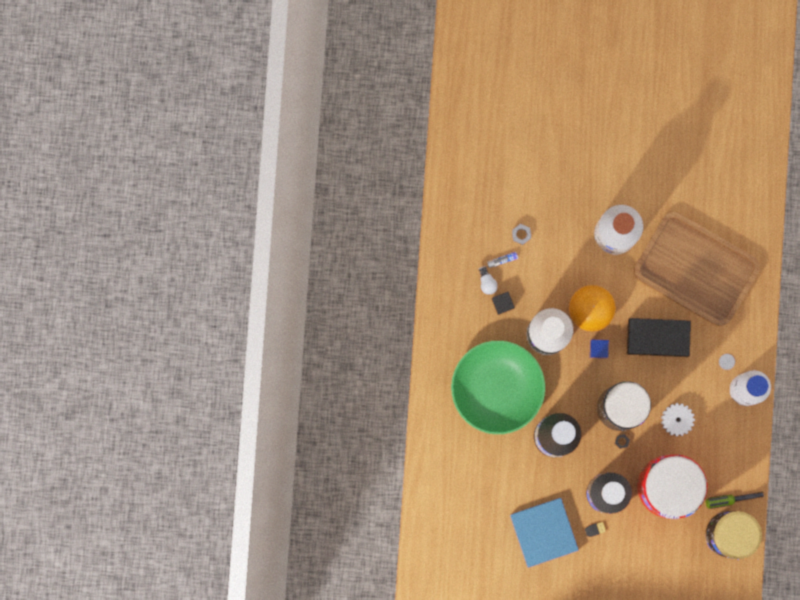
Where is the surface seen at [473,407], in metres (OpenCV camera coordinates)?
(0.105, 0.154, 3.912)

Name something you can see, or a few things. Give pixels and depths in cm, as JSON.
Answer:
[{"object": "block", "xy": [599, 348], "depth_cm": 390.1}, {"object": "box", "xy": [658, 337], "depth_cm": 389.4}]

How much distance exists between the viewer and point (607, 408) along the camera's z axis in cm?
377.1

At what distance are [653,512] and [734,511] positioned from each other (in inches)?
4.59

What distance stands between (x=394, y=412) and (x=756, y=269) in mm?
1046

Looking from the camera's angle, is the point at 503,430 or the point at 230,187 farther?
the point at 230,187

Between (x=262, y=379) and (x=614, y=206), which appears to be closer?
(x=262, y=379)

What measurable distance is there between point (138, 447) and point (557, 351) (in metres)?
1.168

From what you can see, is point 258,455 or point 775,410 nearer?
point 258,455

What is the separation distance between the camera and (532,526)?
388.6 centimetres

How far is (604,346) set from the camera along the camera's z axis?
3.901 metres

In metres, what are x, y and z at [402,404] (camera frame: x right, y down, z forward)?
(0.004, 0.184, 4.795)

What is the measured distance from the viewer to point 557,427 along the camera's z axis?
3687 millimetres

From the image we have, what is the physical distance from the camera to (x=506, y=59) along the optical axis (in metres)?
3.956

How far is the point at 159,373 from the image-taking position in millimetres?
4799

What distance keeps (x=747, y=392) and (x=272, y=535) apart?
2.560 ft

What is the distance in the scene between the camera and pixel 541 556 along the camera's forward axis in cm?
388.3

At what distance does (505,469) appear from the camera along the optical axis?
12.840 feet
